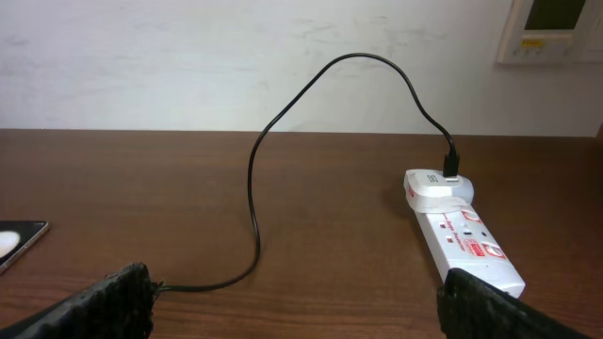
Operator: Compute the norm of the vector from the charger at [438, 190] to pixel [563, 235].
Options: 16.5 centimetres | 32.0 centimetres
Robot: 16.5 centimetres
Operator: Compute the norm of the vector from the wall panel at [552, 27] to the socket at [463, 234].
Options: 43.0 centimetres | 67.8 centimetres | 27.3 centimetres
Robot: 43.0 centimetres
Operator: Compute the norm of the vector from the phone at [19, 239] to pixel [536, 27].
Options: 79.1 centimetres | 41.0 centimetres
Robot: 79.1 centimetres
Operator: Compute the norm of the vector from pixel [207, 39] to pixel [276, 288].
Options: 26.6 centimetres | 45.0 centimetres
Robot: 45.0 centimetres
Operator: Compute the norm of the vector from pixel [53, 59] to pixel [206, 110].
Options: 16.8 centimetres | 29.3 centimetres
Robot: 29.3 centimetres
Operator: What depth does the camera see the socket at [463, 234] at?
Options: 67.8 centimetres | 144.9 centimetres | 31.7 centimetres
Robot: 31.7 centimetres
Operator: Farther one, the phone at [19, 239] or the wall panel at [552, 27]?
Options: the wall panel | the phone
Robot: the wall panel
